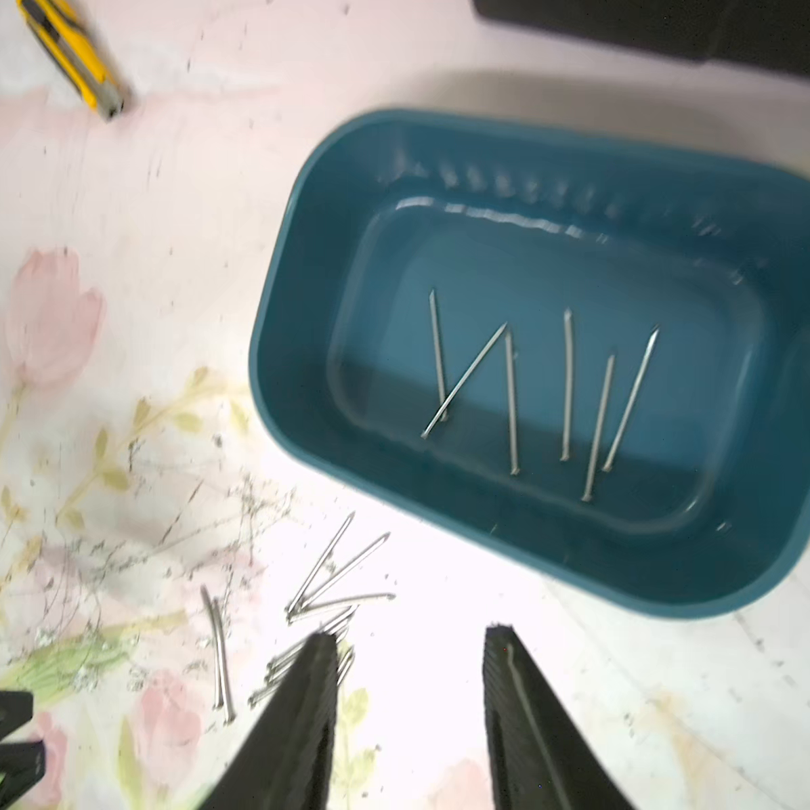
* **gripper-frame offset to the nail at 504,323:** 53 mm right, 7 mm up and 184 mm forward.
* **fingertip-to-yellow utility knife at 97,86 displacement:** 241 mm left, 130 mm up and 348 mm forward.
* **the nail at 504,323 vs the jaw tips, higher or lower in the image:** Higher.
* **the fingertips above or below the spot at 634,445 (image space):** Below.
